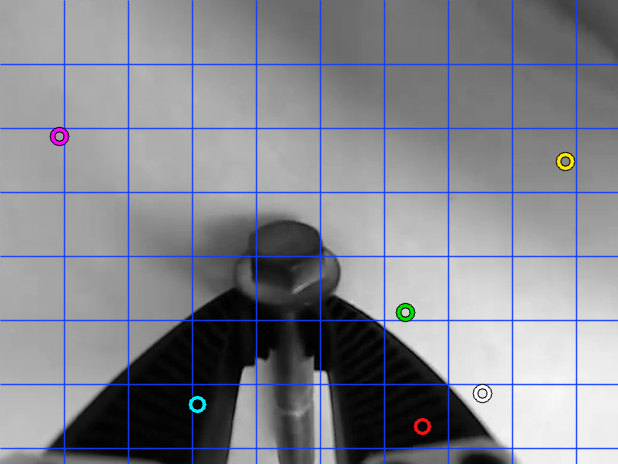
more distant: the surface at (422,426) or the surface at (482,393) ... the surface at (482,393)
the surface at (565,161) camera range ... 10.4 cm
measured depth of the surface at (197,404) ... 9.1 cm
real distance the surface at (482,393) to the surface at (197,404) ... 7.7 cm
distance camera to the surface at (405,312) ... 12.5 cm
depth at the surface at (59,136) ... 11.0 cm
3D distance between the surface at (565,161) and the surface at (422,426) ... 5.7 cm
